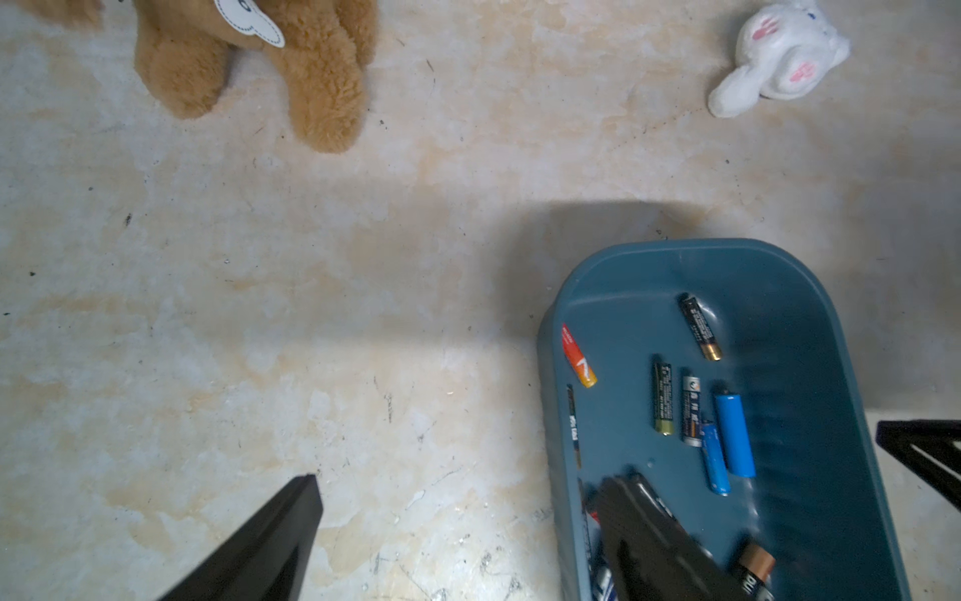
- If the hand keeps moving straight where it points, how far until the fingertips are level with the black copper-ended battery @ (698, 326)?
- 5.6 inches
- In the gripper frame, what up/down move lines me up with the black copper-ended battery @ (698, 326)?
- down 1.3 inches
